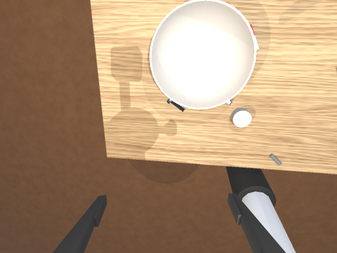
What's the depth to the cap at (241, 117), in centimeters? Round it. around 41cm
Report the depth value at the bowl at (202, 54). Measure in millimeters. around 389mm
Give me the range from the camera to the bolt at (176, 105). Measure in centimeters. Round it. around 42cm
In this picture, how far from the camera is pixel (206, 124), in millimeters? around 445mm
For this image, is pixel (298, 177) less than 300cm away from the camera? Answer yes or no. yes
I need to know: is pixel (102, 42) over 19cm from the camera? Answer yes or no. yes
